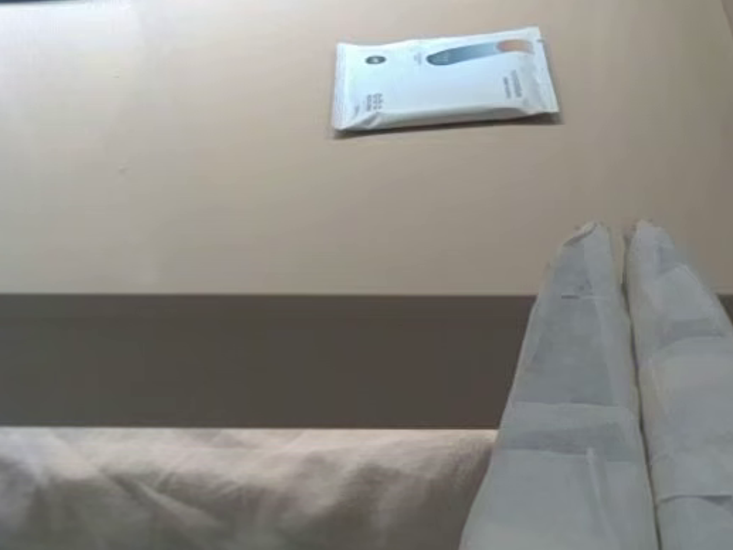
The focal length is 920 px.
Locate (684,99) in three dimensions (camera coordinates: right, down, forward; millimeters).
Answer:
(181, -101, 509)

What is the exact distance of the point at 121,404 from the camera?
1.602 feet

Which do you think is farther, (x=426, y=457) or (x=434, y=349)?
(x=426, y=457)

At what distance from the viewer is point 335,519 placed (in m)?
0.730

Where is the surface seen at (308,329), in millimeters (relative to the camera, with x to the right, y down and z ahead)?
(-25, 25, 434)

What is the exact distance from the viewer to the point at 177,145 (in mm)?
527

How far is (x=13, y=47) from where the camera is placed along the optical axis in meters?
0.637

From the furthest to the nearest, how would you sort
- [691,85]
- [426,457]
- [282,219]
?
[426,457]
[691,85]
[282,219]

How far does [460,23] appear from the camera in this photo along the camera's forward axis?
605mm

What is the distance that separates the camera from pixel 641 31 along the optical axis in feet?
1.878

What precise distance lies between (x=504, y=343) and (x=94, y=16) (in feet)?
1.288

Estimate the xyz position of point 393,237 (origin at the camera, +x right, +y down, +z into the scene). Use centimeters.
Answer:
(1.4, -1.8, 44.5)

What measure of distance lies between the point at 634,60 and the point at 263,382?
0.293 meters

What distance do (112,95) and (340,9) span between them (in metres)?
0.160

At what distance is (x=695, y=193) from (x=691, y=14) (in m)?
0.201

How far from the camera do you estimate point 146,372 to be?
1.537 ft

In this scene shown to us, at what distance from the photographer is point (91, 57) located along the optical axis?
0.617 m

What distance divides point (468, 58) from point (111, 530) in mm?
480

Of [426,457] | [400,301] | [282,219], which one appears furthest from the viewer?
[426,457]

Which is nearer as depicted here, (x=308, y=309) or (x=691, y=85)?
(x=308, y=309)

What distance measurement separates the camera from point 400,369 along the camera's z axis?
0.446 m

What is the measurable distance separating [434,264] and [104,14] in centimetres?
35.4

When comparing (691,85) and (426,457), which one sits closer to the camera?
(691,85)
